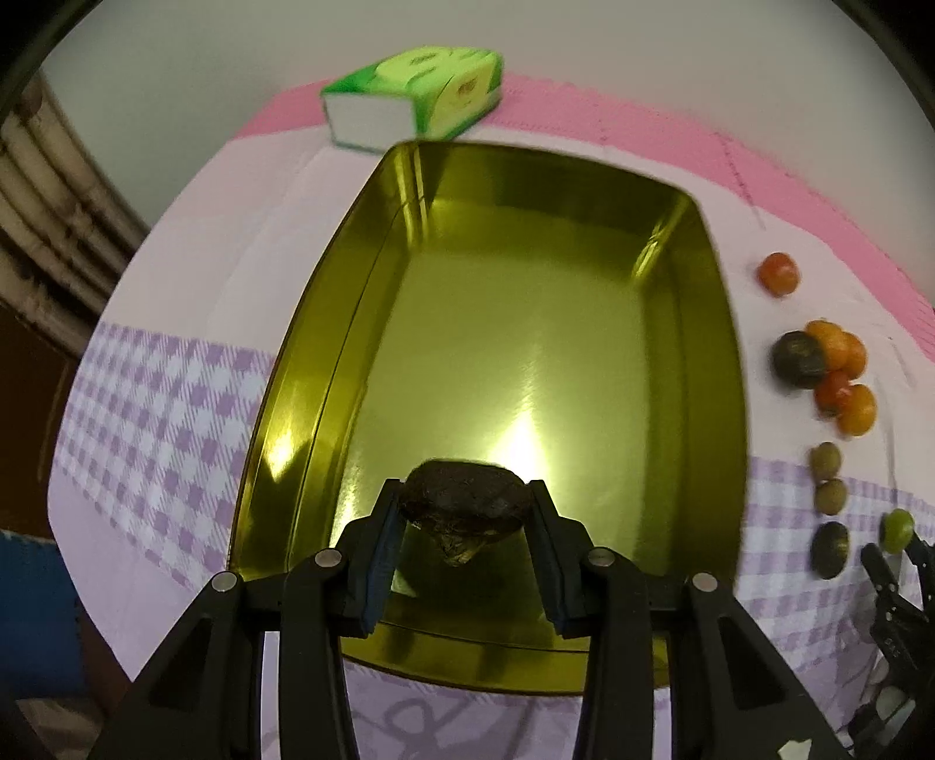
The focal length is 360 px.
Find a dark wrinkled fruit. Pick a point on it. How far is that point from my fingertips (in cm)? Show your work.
Where the fingertips would meet: at (464, 491), depth ~ 13.1 cm
Dark wrinkled fruit: at (468, 505), depth ~ 9.9 cm
Ahead = object depth - fingertip depth = 9.9 - 13.1 = -3.2 cm
Right of the fingertips ~ 0.1 cm
Down from the fingertips ~ -0.4 cm
Total distance = sqrt(ahead**2 + right**2 + down**2) = sqrt((-3.2)**2 + 0.1**2 + (-0.4)**2) = 3.2 cm
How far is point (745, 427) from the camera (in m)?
0.105
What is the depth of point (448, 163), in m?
0.177
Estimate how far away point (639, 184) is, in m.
0.159
